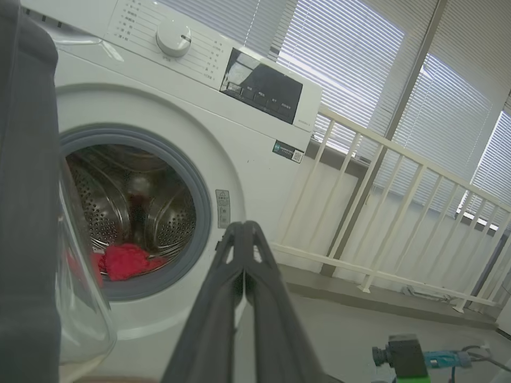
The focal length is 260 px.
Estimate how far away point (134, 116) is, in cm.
43.3
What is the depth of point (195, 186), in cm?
47.8
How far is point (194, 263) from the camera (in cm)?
55.3
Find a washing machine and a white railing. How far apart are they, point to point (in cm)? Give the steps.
Washing machine: pixel (178, 104), depth ≈ 44.1 cm
White railing: pixel (459, 251), depth ≈ 161.6 cm
Gap across the image ≈ 160.9 cm
Depth gap = 161.6 - 44.1 = 117.5 cm
Distance = √(gap across the image² + depth gap²) = √(160.9² + 117.5²) = 199.2 cm
